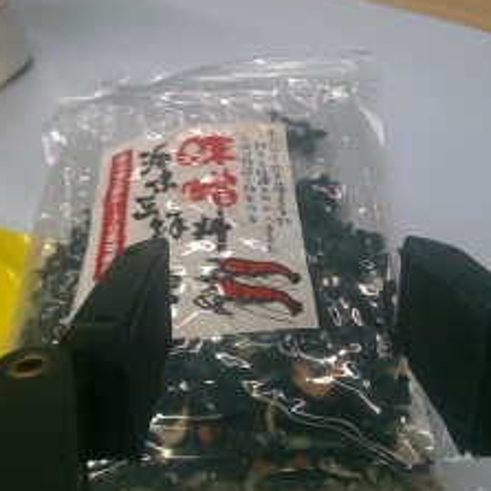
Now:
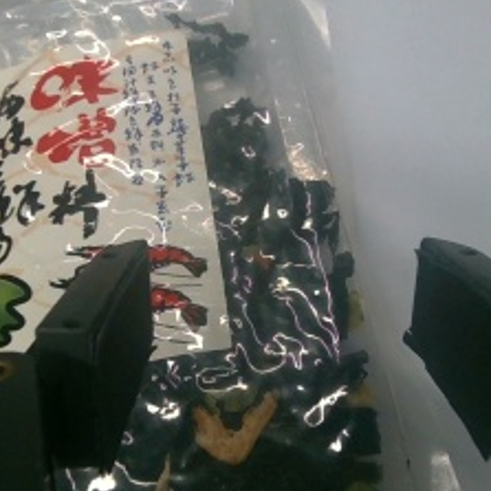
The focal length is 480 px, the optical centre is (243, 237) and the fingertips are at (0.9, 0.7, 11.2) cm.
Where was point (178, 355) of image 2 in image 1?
[285, 329]
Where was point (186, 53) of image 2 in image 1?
[284, 139]
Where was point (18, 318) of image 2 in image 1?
[173, 297]
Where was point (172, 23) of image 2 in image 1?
[271, 116]
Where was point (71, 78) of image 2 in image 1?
[205, 146]
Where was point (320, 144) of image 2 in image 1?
[376, 208]
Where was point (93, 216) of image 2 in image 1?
[223, 238]
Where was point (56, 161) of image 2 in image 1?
[195, 200]
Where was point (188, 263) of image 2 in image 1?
[288, 274]
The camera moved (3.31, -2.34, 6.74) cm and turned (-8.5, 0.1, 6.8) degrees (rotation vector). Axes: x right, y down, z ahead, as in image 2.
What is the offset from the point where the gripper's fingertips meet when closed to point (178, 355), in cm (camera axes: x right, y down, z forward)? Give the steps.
Same point in image 1: (285, 329)
Lens distortion: small
Corrected for the turn = (285, 329) rotated by (8.5, -0.1, -6.8) degrees = (290, 251)
Disparity in x = 290 - 178 = 112 px
Pixels from centre = 290 - 243 = 47 px
Depth = (focal length × move right - pixels from centre × move ahead) / disparity = (480 × 3.31 - 47 × 6.74) / 112 = (1588.8 - 316.78) / 112 = 1272.02 / 112 = 11.4 cm
Right of the camera = (x - centre x) × depth / focal length = (178 - 243) × 11.4 / 480 = -1.5 cm
Down from the camera = (y - centre y) × depth / focal length = (355 - 237) × 11.4 / 480 = 2.8 cm
Offset = (right, down, depth) - fingertips = (-1.5, 2.8, 11.4) - (0.9, 0.7, 11.2) = (-2.4, 2.1, 0.2) cm
Between the fingers? no
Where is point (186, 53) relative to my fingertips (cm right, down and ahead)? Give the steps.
Same point in image 1: (284, 139)
Lens distortion: small
Corrected for the turn = (284, 139) rotated by (8.5, -0.1, -6.8) degrees = (268, 58)
Disparity in x = 268 - 186 = 82 px
Pixels from centre = 268 - 243 = 25 px
Depth = (focal length × move right - pixels from centre × move ahead) / disparity = (480 × 3.31 - 25 × 6.74) / 82 = (1588.8 - 168.5) / 82 = 1420.3 / 82 = 17.3 cm
Right of the camera = (x - centre x) × depth / focal length = (186 - 243) × 17.3 / 480 = -2.1 cm
Down from the camera = (y - centre y) × depth / focal length = (53 - 237) × 17.3 / 480 = -6.6 cm
Offset = (right, down, depth) - fingertips = (-2.1, -6.6, 17.3) - (0.9, 0.7, 11.2) = (-3.0, -7.3, 6.1) cm
Between the fingers? no
